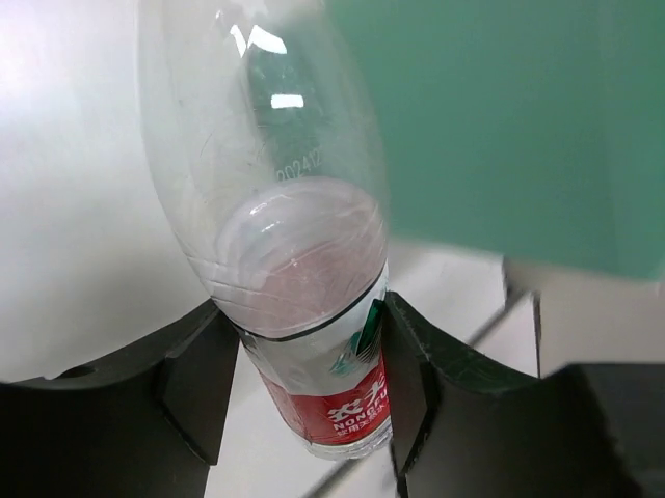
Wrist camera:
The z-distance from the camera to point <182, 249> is 32 centimeters.
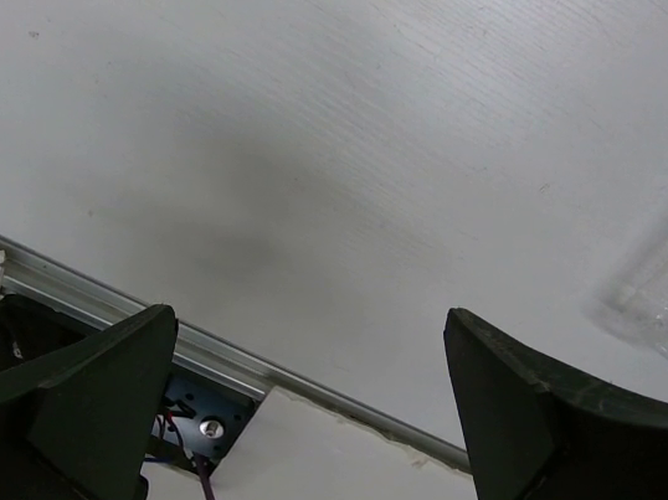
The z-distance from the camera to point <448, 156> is 29 centimeters.
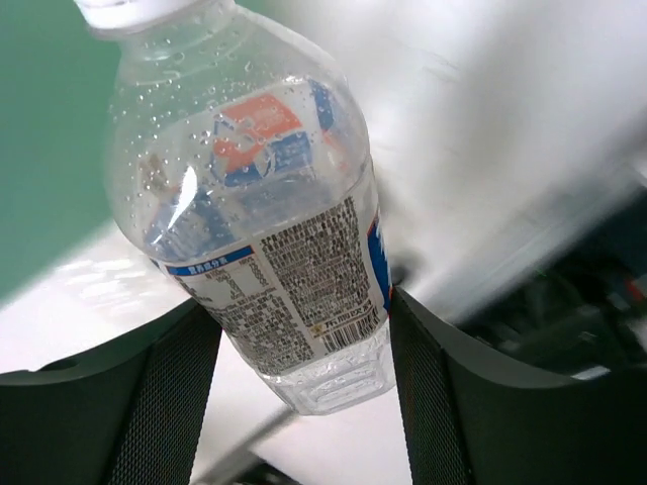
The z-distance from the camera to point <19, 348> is 73 centimeters.
